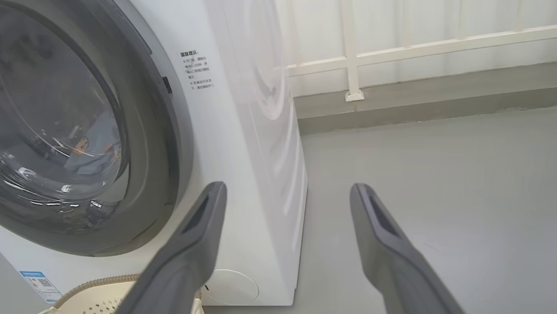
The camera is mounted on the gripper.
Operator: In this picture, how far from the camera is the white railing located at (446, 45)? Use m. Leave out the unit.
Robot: 1.23
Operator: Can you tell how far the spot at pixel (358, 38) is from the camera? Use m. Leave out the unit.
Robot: 1.31
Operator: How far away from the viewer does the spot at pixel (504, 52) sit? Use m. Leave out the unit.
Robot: 1.26
